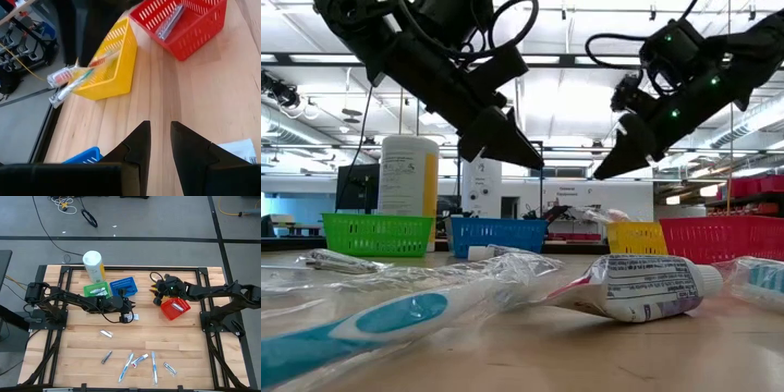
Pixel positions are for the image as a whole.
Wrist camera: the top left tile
jaw alignment to the silver tube at (169, 20) ... right by 3.5 centimetres, up by 8.3 centimetres
the wrapped toothbrush at (68, 89) along-axis offset from the jaw tips ... 18.2 centimetres
the wrapped toothbrush at (68, 89) sideways correction ... left by 13.8 centimetres
remaining stroke from the gripper tips to the silver tube at (169, 20) ... 27.0 centimetres
